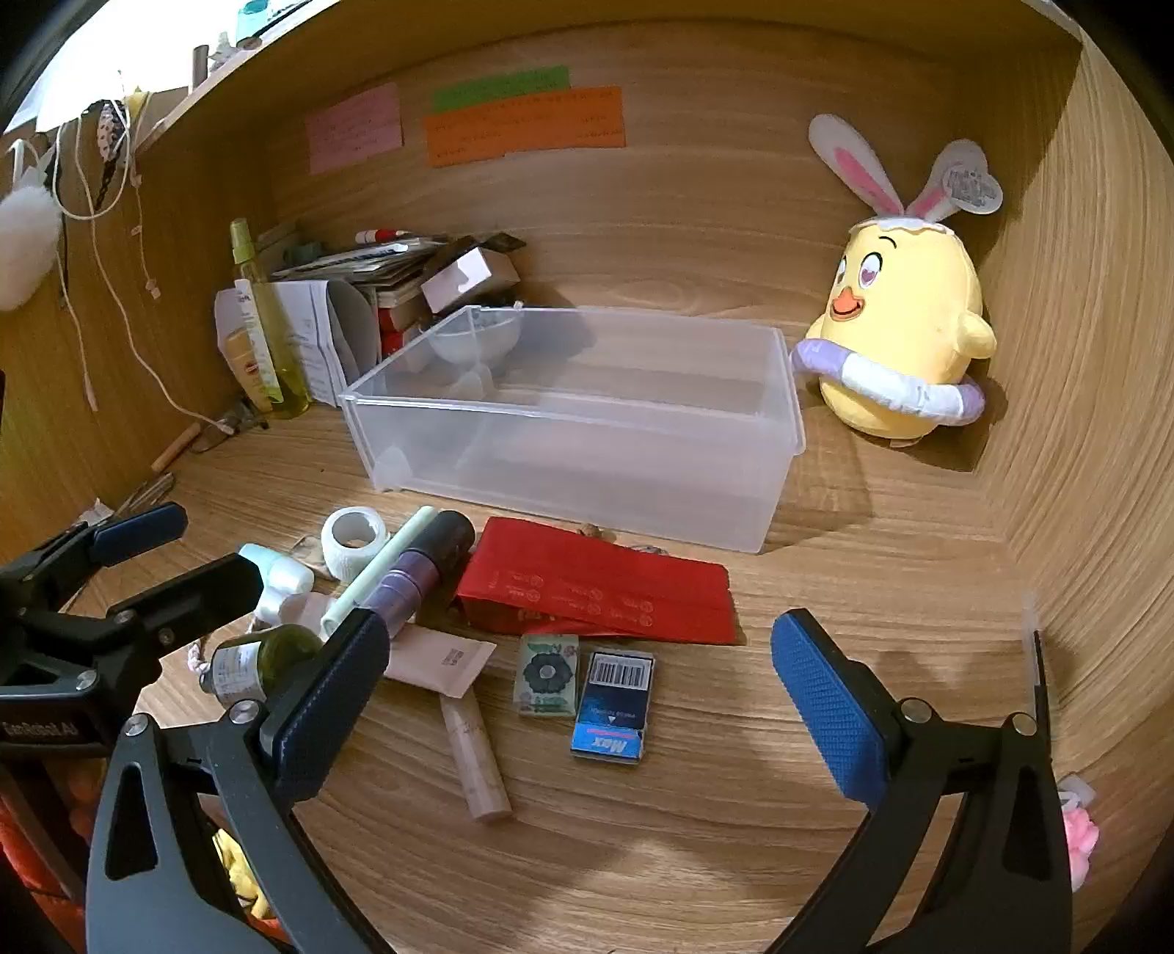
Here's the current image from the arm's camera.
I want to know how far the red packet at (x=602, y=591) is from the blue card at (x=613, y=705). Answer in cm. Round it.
Approximately 5 centimetres

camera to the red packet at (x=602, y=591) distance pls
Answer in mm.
Approximately 200 millimetres

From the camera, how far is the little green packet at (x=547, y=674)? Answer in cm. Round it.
Approximately 17 centimetres

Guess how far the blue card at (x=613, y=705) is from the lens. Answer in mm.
Approximately 164 millimetres

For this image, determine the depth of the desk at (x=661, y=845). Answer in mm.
Approximately 123 millimetres

